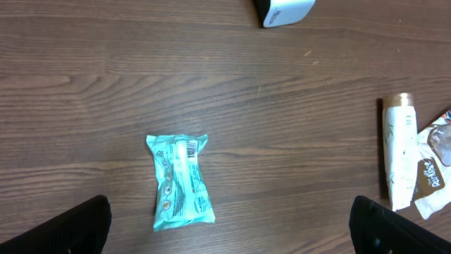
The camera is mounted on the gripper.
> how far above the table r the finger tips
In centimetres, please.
25.6
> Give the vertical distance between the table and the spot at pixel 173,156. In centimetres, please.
3.0
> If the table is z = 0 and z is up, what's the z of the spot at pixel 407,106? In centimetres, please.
4.4
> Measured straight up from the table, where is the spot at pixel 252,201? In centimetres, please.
0.0
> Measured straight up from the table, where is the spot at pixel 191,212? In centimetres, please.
3.2
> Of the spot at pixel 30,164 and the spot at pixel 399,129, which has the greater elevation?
spot at pixel 399,129
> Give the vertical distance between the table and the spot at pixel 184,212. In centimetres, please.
3.2
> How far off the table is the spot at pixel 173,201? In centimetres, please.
2.7
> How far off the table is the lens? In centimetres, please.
35.2
